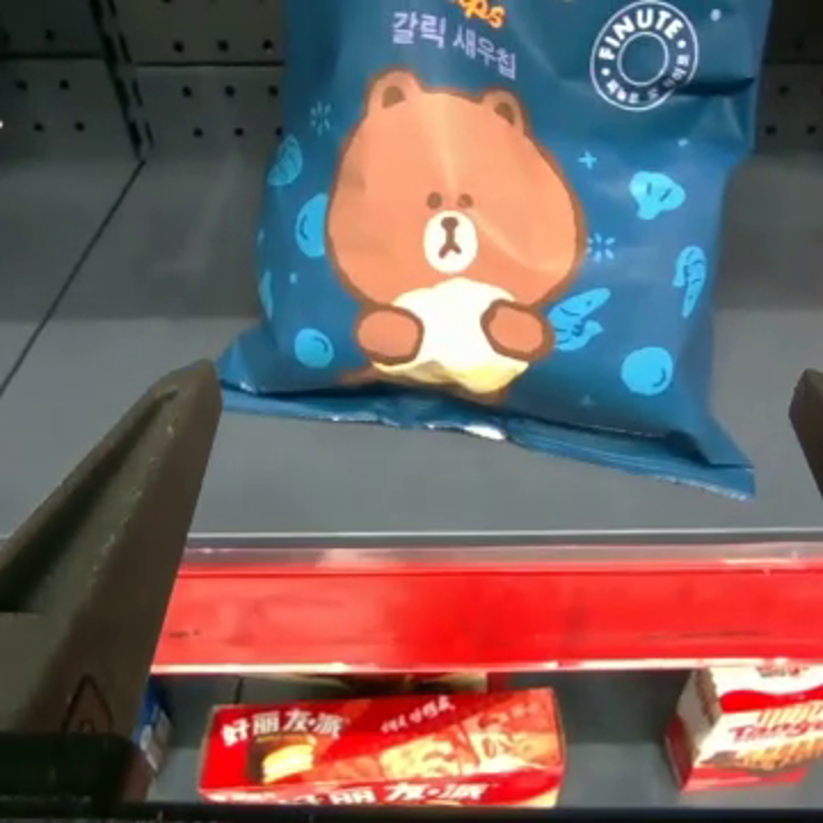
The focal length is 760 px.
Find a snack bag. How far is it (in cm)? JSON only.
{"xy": [515, 147], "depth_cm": 21.4}
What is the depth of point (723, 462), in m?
0.25
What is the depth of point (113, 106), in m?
0.39
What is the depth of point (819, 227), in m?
0.36
